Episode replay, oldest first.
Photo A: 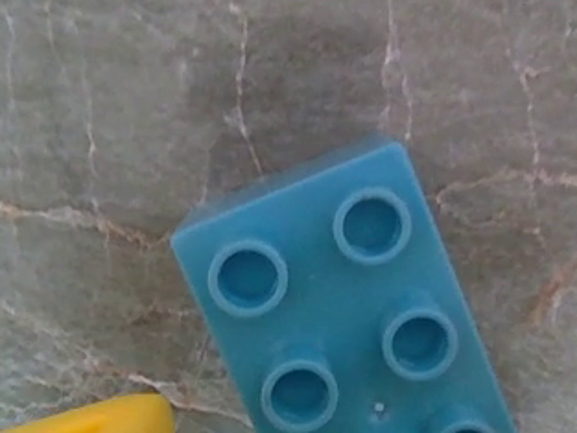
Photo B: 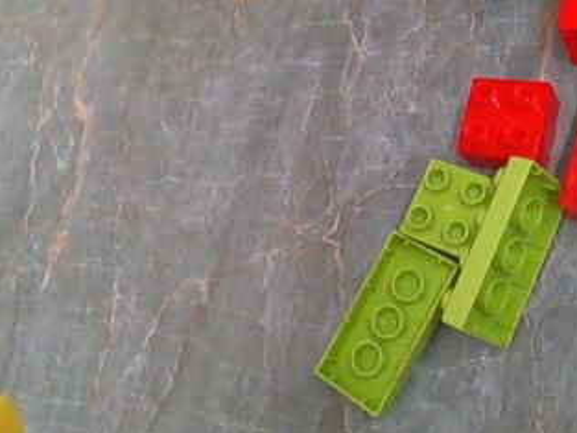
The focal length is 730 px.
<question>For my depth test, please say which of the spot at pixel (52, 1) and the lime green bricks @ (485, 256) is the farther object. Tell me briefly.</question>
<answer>It would be the spot at pixel (52, 1).</answer>
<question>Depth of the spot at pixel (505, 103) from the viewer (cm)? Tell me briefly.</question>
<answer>The camera is 26.8 centimeters from the spot at pixel (505, 103).</answer>
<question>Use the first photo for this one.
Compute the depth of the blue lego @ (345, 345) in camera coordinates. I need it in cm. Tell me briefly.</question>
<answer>9.3 centimeters or so.</answer>
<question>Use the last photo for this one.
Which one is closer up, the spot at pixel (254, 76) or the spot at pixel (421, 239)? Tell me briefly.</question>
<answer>Should be the spot at pixel (421, 239).</answer>
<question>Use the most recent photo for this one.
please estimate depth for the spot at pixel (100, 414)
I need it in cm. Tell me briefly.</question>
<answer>About 35.4 centimeters.</answer>
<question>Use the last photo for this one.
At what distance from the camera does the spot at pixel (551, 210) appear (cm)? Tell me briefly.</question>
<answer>It's 26.0 centimeters away.</answer>
